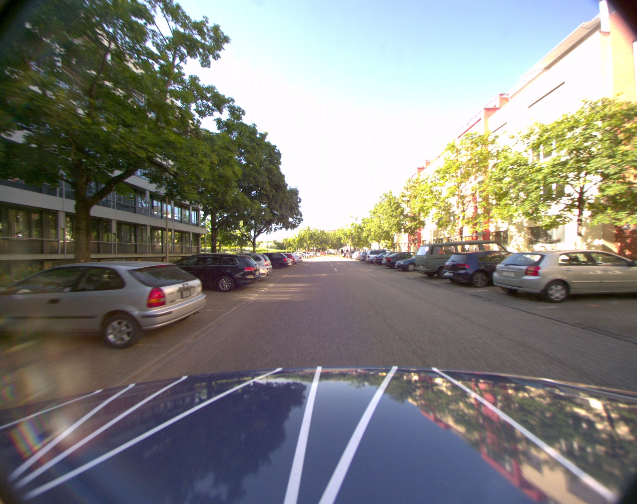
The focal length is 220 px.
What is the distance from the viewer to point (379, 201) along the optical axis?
136 ft

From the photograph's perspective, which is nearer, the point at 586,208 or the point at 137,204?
the point at 586,208

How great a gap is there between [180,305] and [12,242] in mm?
18513

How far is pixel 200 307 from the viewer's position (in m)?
4.77

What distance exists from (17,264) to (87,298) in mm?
17470

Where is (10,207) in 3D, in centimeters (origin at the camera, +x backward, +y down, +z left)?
(-1341, -284, 1851)

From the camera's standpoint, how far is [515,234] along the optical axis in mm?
20212

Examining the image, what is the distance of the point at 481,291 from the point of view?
8706 mm

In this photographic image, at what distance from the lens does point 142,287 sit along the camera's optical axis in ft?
12.5

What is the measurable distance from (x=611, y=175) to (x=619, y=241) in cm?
926

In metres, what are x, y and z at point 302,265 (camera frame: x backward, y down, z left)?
(-27.42, 1.33, 2.17)

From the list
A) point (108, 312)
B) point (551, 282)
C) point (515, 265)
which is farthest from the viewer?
point (515, 265)

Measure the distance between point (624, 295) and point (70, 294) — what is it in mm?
12877

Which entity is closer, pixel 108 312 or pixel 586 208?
pixel 108 312

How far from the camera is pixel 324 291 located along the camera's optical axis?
31.3ft

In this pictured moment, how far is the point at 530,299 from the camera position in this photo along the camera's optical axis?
7.23 m

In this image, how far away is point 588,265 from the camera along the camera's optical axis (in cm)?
624

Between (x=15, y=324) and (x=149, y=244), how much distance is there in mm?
23091

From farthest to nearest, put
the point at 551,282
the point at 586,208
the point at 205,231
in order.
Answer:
1. the point at 205,231
2. the point at 586,208
3. the point at 551,282

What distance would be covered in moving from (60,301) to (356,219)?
189ft

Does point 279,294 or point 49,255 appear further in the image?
point 49,255

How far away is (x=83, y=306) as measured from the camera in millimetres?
3502

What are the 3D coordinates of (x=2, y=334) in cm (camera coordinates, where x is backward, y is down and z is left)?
(-349, 125, 495)
